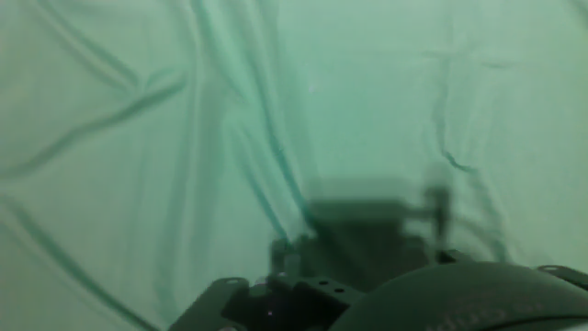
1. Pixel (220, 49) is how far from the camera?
16.3 in.
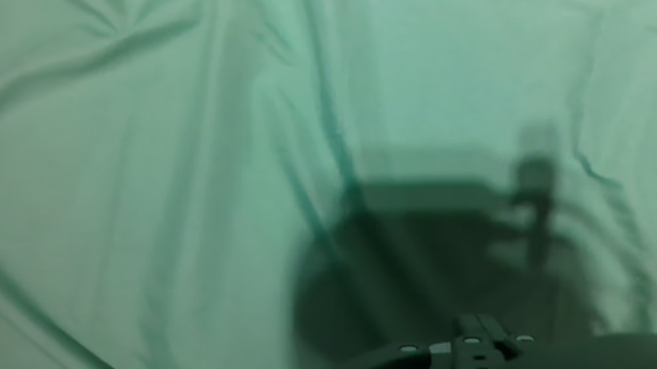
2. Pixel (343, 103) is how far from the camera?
16.1 in.
